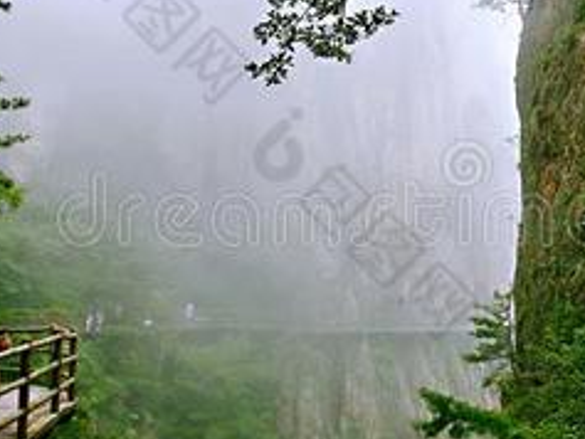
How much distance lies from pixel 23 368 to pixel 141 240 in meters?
57.9

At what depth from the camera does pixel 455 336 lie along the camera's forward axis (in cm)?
6067

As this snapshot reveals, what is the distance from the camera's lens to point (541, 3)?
16516 millimetres

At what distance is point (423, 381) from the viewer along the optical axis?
5471 cm

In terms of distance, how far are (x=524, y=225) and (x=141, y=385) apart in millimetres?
24121

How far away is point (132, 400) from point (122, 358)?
4.15 metres

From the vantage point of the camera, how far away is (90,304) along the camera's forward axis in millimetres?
41565

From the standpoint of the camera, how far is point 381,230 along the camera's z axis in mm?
69620

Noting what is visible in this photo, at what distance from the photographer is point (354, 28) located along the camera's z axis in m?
4.53

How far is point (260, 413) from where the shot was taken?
1423 inches

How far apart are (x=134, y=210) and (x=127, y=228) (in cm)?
486

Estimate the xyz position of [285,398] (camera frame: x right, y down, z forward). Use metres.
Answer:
(-0.29, 13.15, 48.30)

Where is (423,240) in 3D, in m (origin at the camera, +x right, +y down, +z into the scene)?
(14.95, 2.27, 71.31)

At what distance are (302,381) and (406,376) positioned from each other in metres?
9.74

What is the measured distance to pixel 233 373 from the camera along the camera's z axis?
1638 inches

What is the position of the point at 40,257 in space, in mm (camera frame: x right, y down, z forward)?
(-13802, 2073, 37808)

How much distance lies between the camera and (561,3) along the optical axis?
1414 cm
